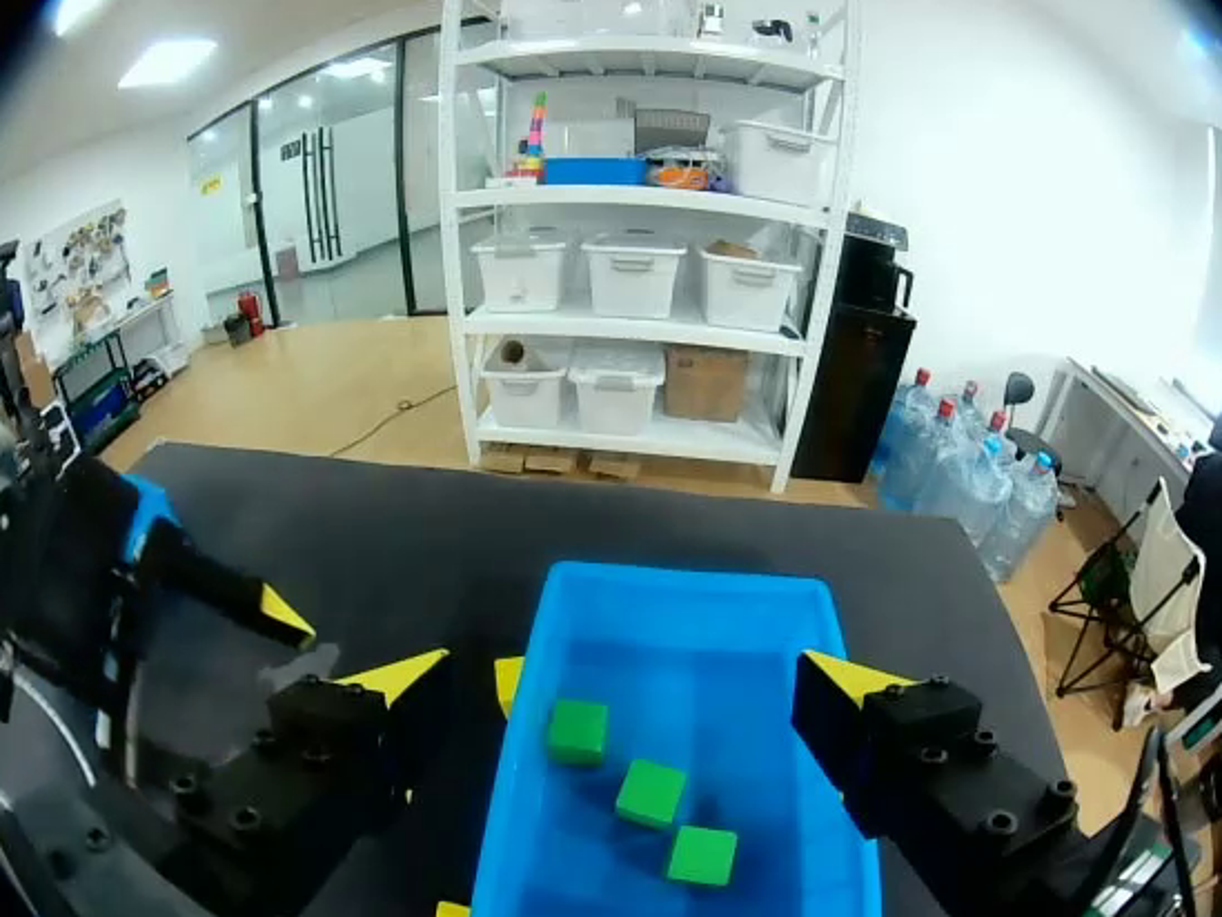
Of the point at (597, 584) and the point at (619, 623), the point at (597, 584) is higher.
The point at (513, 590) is 0.000 m above the tabletop.
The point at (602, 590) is 0.061 m above the tabletop.
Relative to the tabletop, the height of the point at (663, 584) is 0.070 m.
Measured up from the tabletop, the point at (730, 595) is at 0.065 m.
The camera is 0.279 m above the tabletop.
